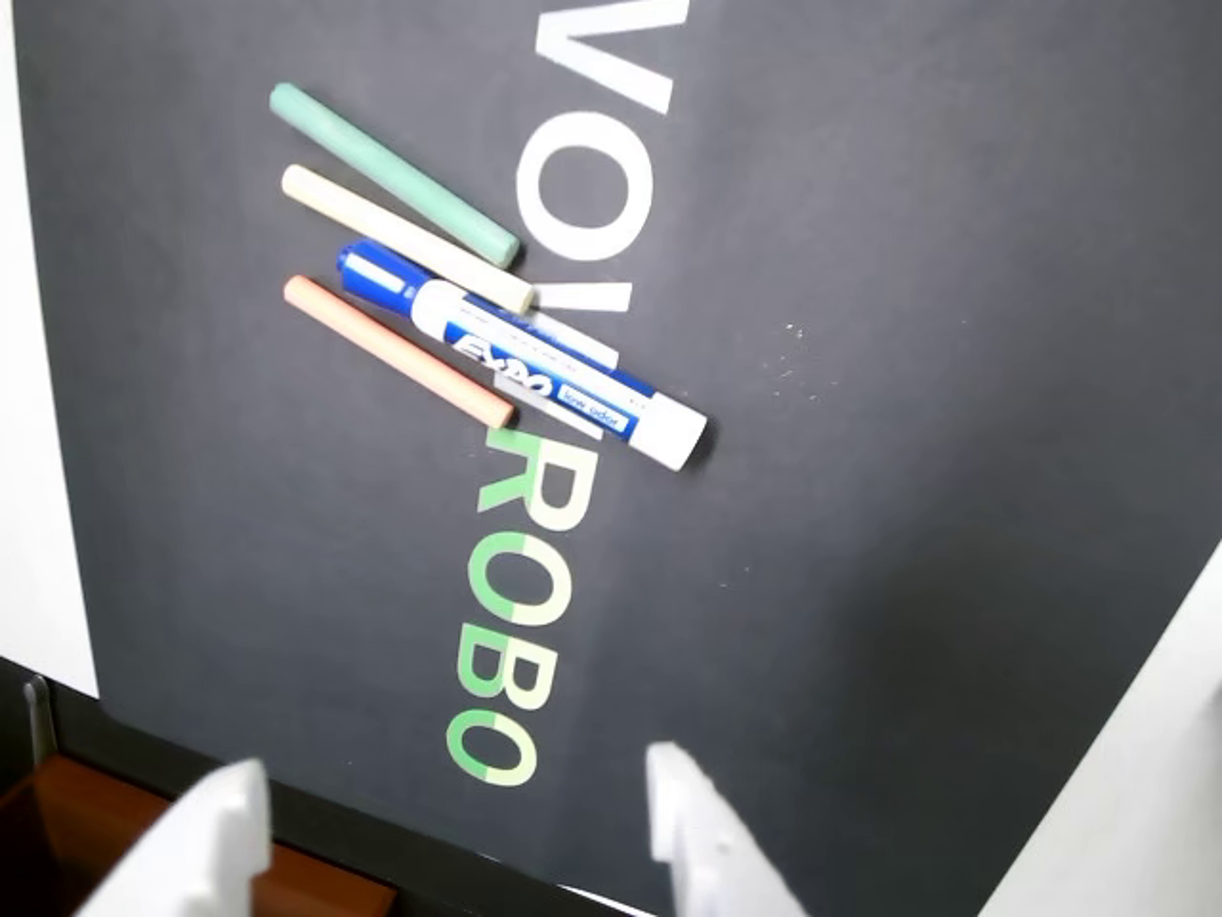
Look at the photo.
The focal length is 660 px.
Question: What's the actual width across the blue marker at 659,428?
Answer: 1.7 cm

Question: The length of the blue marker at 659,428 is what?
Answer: 11.6 cm

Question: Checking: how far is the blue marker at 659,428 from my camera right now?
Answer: 19.0 cm

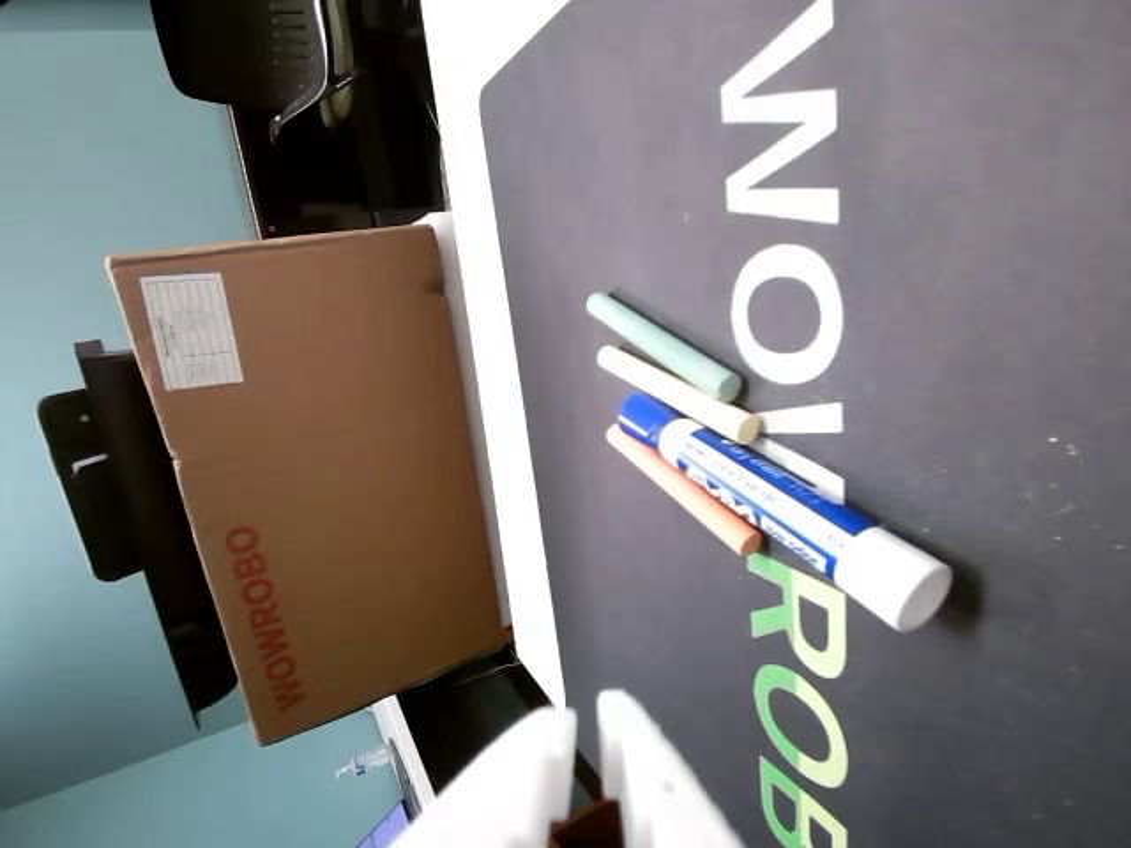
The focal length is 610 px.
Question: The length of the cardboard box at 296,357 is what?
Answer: 38.7 cm

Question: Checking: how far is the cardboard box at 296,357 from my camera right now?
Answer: 45.0 cm

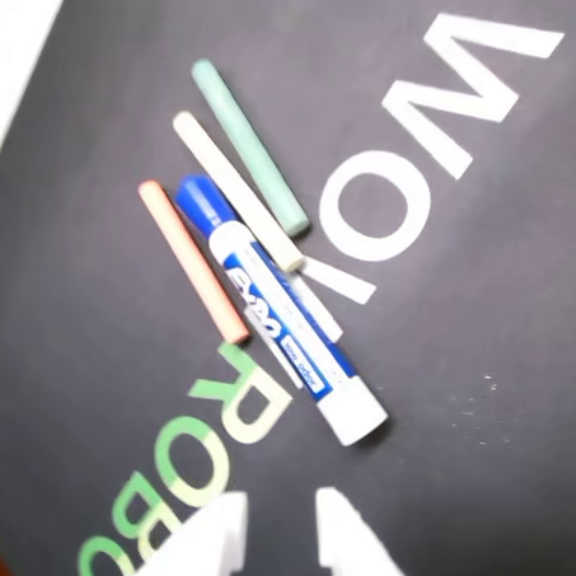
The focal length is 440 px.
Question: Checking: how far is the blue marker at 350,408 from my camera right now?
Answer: 14.6 cm

